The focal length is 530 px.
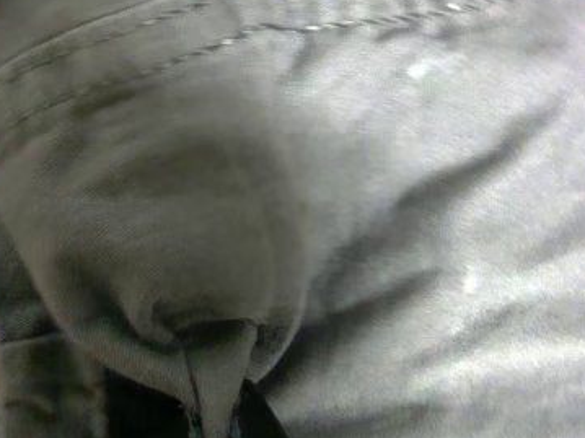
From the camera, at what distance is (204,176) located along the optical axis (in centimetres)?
11.2

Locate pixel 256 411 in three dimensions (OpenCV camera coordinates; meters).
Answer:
(-0.005, 0.028, 0.078)

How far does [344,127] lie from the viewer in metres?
0.122

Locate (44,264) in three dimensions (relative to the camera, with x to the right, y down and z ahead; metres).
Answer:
(-0.049, 0.009, 0.098)

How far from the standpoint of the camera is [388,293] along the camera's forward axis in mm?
124

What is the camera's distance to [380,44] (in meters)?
0.125

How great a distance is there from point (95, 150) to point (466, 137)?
86 mm

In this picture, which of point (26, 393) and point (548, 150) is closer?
point (26, 393)

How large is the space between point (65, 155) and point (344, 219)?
6.2 cm

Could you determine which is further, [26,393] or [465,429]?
[465,429]

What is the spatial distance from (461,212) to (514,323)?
1.18 inches

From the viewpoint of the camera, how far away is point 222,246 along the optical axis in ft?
0.364

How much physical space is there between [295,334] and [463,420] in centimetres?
4.7

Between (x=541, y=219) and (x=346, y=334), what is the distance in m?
0.057

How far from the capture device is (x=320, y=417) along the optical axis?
0.119m

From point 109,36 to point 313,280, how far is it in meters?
0.068

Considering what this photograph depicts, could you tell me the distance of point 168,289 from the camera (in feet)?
0.341

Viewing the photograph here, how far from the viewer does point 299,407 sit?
0.118m

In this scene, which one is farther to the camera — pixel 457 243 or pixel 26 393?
pixel 457 243

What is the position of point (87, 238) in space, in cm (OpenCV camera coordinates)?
(-4.1, 0.4, 10.0)

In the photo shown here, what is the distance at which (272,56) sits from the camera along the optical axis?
4.60 inches
